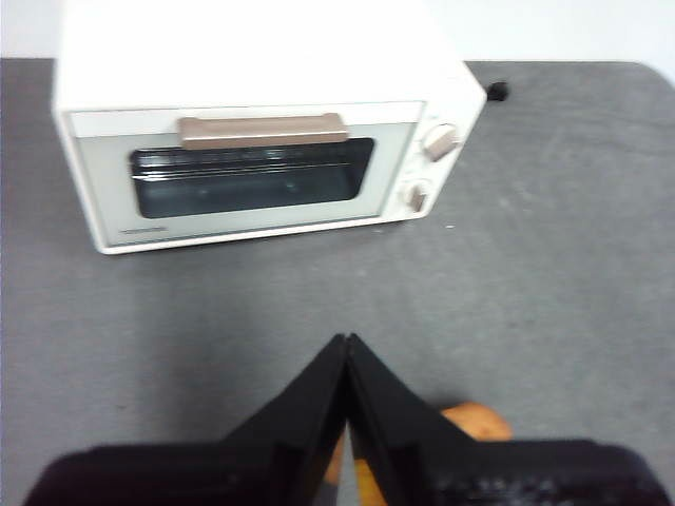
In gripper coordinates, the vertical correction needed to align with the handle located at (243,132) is 2.9 cm up.
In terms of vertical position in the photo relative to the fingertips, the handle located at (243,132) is further up.
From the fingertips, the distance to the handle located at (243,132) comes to 29.3 cm.
